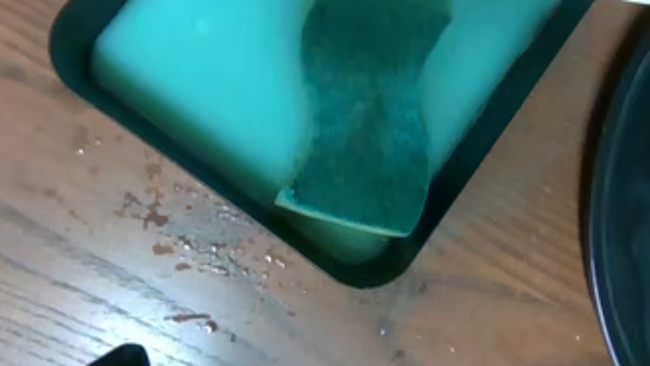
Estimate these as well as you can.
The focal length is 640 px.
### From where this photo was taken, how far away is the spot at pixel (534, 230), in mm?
around 341mm

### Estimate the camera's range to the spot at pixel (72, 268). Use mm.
around 322mm

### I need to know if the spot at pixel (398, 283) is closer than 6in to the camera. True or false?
false

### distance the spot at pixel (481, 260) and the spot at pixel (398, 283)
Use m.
around 0.047m

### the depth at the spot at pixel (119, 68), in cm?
around 31.6cm

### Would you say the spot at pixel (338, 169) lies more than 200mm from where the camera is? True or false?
true

